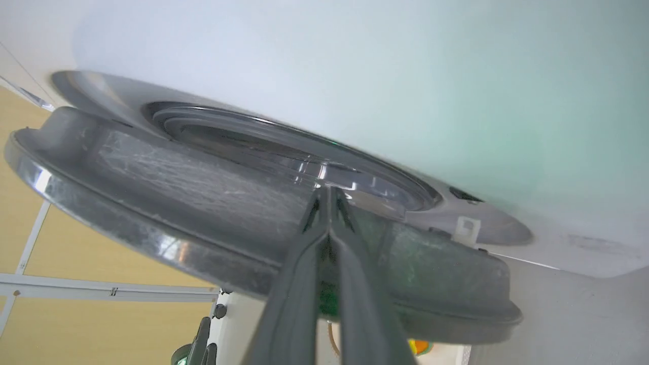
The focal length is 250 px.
The camera is separated from the spot at pixel [521, 351] by 457 mm.
The real-world distance between the spot at pixel [571, 321] and the spot at pixel [580, 314] is approximately 20 mm.
The distance from the camera to the spot at pixel [527, 274] is 486 mm.
The distance from the camera to the spot at pixel [580, 314] comes out to 415 mm.
